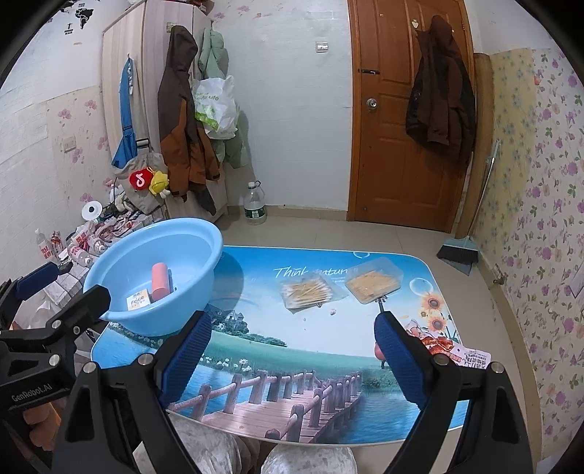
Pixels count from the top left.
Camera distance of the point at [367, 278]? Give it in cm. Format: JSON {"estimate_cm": 36.3}
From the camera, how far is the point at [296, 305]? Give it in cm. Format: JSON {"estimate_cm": 32.5}
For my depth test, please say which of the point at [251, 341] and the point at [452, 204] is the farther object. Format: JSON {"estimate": "point at [452, 204]"}
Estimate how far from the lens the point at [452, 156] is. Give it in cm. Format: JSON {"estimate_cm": 106.3}
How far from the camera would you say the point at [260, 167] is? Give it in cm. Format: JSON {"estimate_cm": 161.8}
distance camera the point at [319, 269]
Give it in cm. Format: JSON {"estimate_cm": 41.6}
